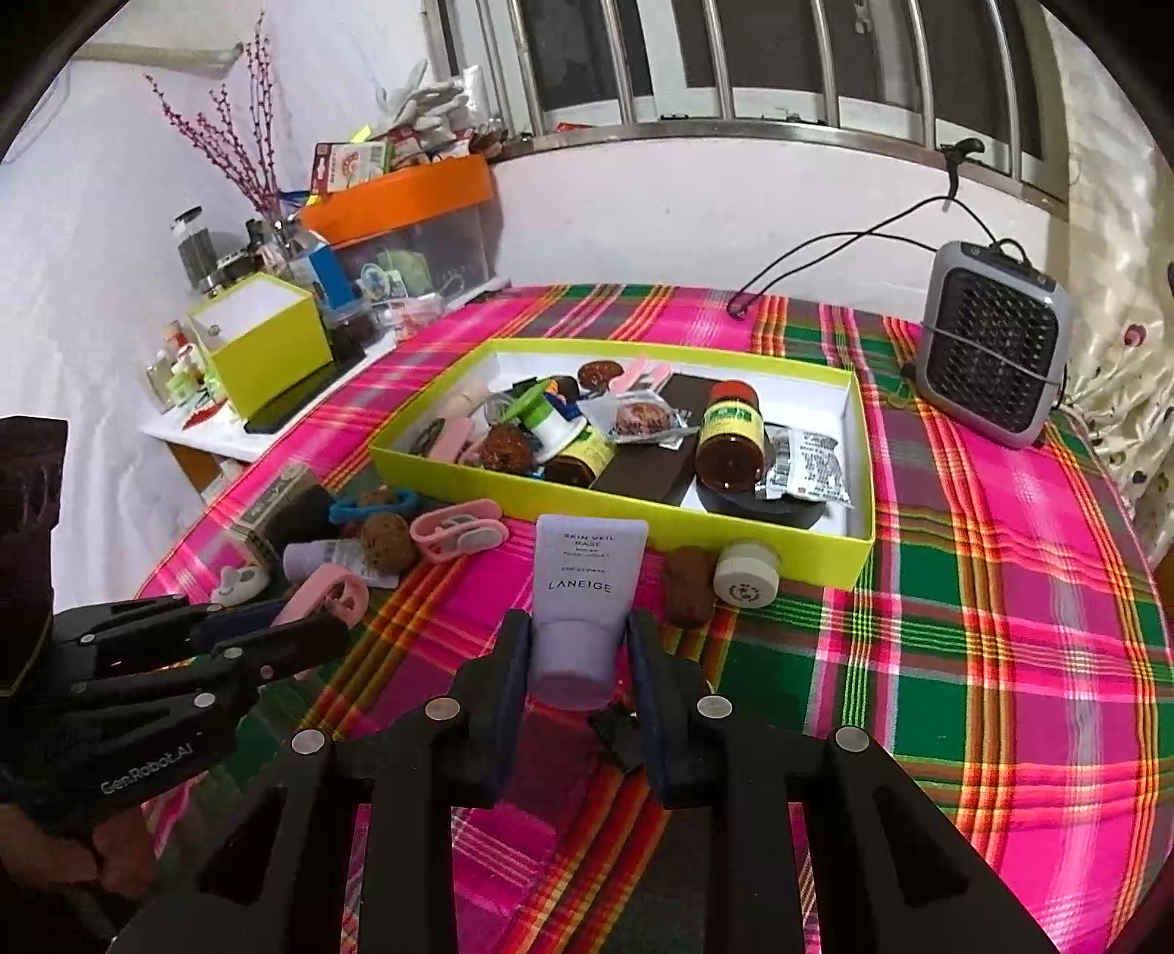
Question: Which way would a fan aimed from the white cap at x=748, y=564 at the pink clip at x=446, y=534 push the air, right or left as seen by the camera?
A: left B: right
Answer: A

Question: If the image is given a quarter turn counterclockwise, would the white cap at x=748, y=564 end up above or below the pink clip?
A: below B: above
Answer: B

